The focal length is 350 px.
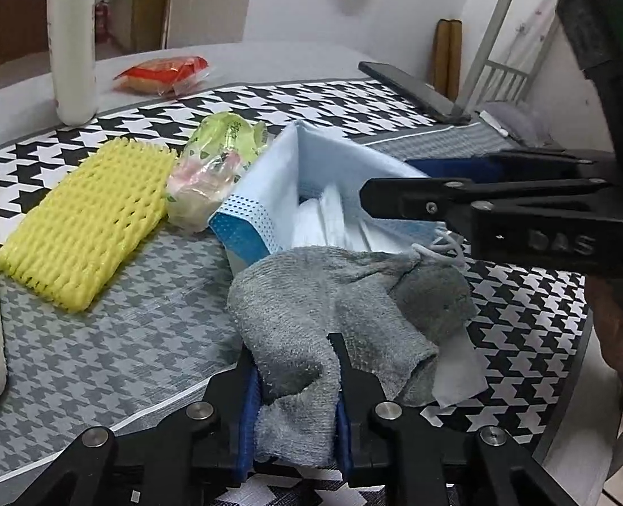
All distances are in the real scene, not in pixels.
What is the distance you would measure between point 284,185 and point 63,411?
13.4 cm

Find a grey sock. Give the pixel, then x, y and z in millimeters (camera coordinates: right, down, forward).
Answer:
[335, 307], at (9, 19, 122)

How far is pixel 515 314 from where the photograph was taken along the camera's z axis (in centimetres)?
18.9

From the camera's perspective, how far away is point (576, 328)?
19.7 cm

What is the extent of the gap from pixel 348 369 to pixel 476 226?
0.06 m

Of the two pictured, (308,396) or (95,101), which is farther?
(95,101)

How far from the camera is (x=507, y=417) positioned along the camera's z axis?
139 millimetres

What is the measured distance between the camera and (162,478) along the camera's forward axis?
0.170ft

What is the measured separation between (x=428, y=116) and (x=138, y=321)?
384 millimetres

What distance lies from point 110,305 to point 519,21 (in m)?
2.47

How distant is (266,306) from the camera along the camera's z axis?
0.340 ft

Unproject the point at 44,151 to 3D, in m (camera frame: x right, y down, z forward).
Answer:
(-0.188, -0.073, 0.186)

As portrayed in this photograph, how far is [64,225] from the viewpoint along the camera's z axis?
0.13 metres

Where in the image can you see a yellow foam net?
(86, 222)

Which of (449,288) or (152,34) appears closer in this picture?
(449,288)

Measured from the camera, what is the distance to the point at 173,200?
0.516 ft

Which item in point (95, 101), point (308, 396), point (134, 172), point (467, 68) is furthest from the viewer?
point (467, 68)

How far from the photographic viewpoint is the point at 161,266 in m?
0.15

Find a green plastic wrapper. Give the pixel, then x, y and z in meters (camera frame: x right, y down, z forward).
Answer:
(215,160), at (-0.048, -0.046, 0.166)

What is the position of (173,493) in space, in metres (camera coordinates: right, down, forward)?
(-0.024, 0.044, 0.049)
